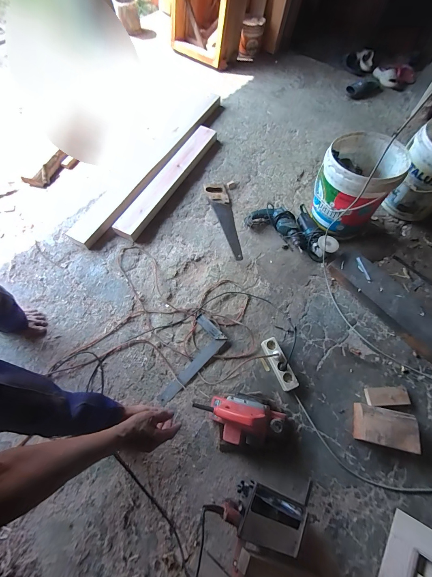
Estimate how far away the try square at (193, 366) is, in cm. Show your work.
Edges: (206, 316), (163, 405)
Real span: about 39.2 cm
Span in the image = sqrt((206 - 163)^2 + (405 - 316)^2) = 99 px
Focal length: about 260 px
Depth = focal length * real span / span in the image = 260 * 39.2 / 99 = 102.9 cm
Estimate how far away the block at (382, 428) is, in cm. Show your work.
Edges: (353, 419), (420, 436)
Real span: about 24.0 cm
Span in the image = sqrt((420 - 353)^2 + (436 - 419)^2) = 69 px
Depth = focal length * real span / span in the image = 260 * 24.0 / 69 = 90.4 cm
